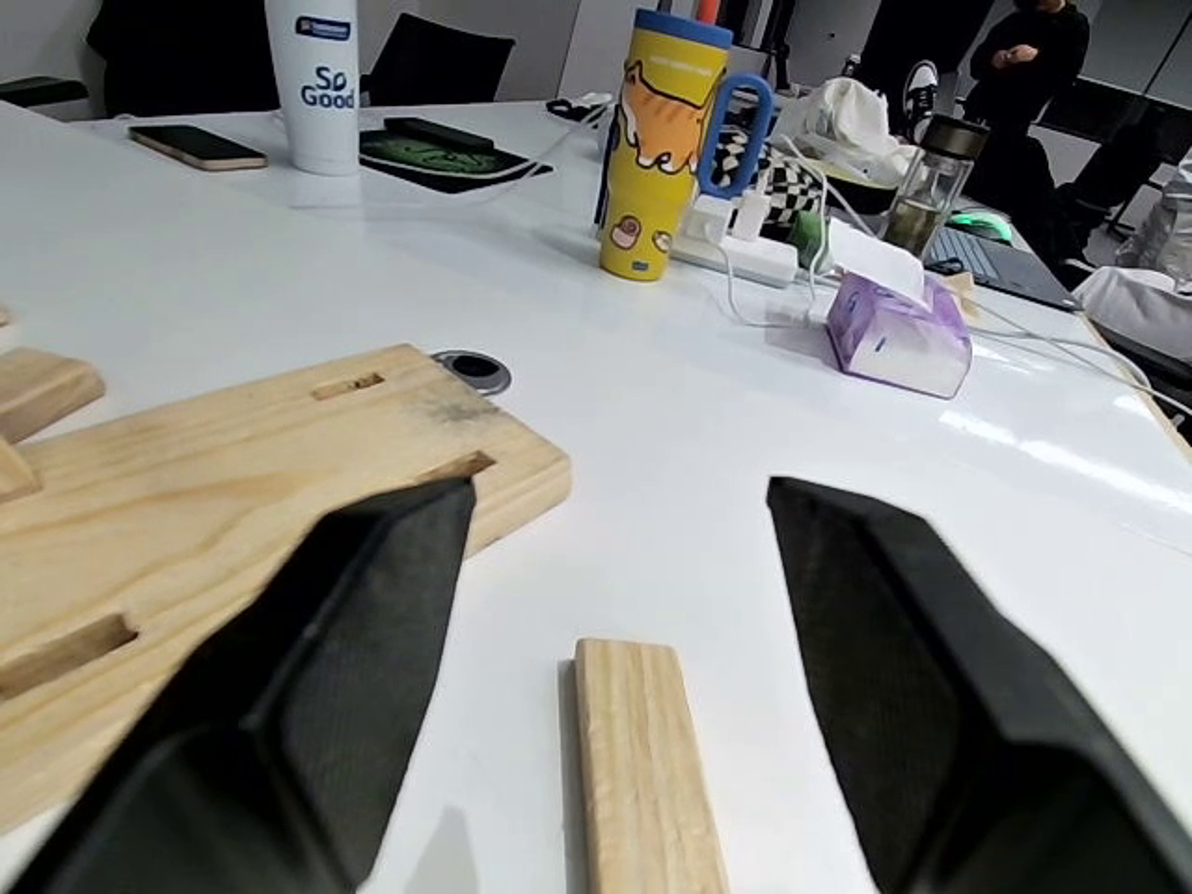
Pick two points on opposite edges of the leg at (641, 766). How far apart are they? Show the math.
Real size ≈ 3.6 cm
Opposite edges: (582, 772), (700, 762)
Apparent size = √((700 - 582)² + (772 - 762)²) = 118 px
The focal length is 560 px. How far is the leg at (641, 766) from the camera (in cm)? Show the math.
Depth = focal length · real size / apparent size = 560 · 3.6 / 118 = 17.1 cm
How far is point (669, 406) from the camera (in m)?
0.380
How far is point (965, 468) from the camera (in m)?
0.393
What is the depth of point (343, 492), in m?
0.228
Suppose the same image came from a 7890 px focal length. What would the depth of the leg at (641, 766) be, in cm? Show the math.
Depth = focal length · real size / apparent size = 7890 · 3.6 / 118 = 240.7 cm
